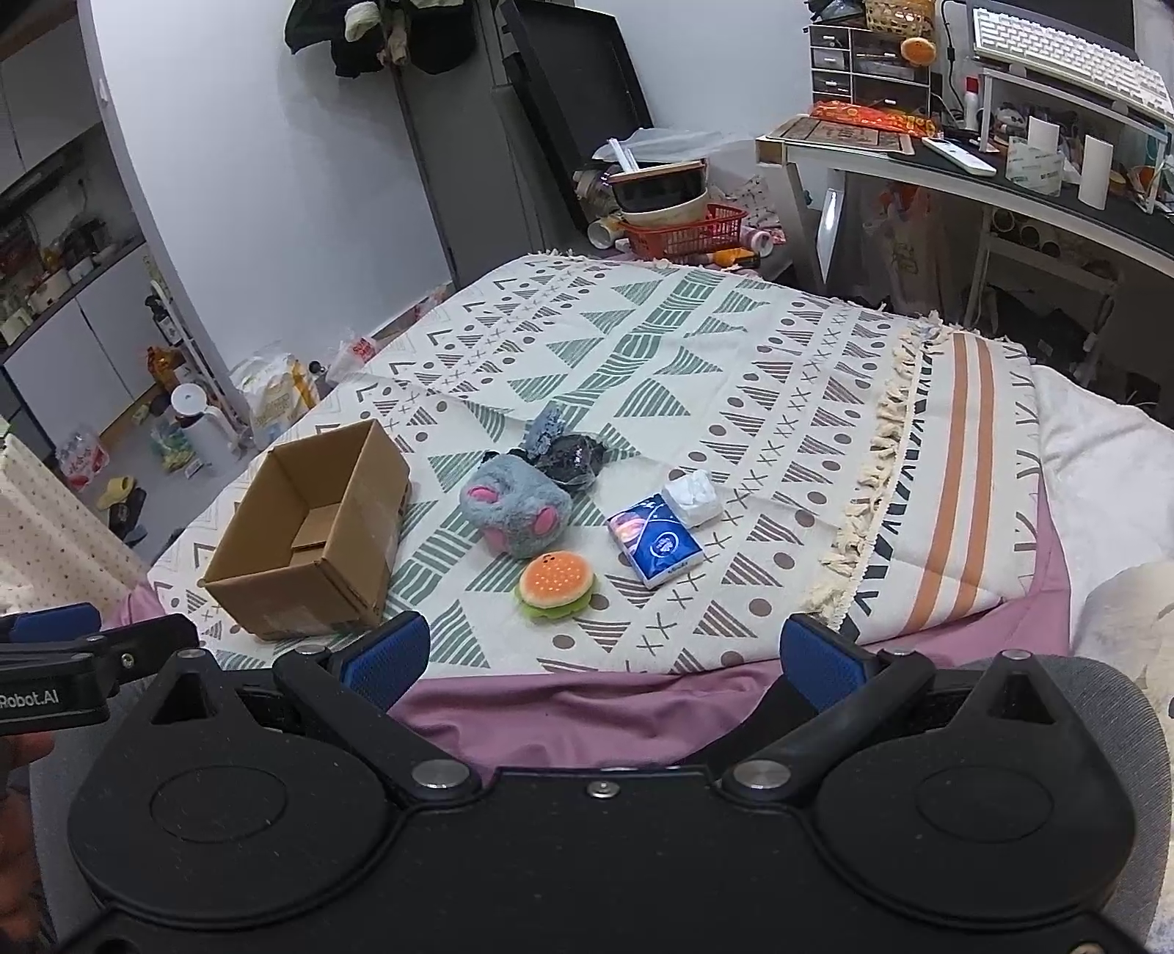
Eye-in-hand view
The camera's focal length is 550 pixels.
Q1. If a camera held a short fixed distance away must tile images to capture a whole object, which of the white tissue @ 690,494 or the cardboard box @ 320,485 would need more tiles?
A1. the cardboard box

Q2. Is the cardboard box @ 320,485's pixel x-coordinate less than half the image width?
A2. yes

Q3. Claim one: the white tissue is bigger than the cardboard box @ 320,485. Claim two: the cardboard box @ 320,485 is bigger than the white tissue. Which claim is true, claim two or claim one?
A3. claim two

